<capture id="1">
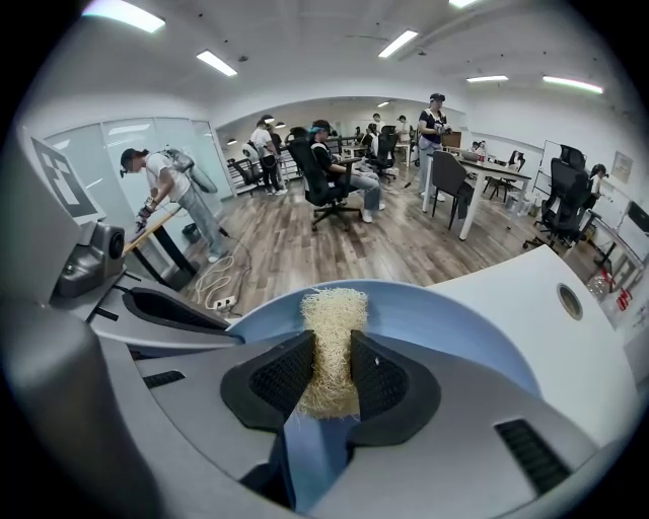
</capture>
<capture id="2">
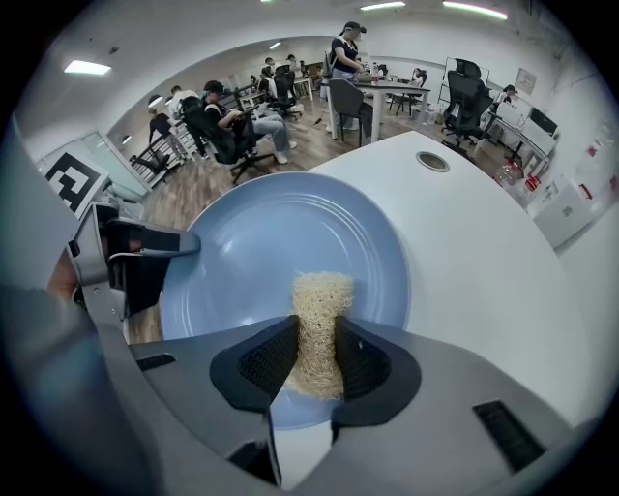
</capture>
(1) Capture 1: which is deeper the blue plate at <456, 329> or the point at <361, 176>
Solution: the point at <361, 176>
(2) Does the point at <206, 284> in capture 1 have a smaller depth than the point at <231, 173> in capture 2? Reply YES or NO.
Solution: YES
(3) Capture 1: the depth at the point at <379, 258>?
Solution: 1.28 m
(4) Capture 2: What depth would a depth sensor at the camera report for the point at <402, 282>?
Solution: 0.10 m
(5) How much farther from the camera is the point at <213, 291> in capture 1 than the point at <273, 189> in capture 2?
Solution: 1.07 m
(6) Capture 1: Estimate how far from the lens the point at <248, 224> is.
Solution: 2.26 m
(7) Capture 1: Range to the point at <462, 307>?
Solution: 0.10 m
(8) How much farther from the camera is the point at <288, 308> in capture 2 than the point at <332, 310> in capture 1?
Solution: 0.03 m
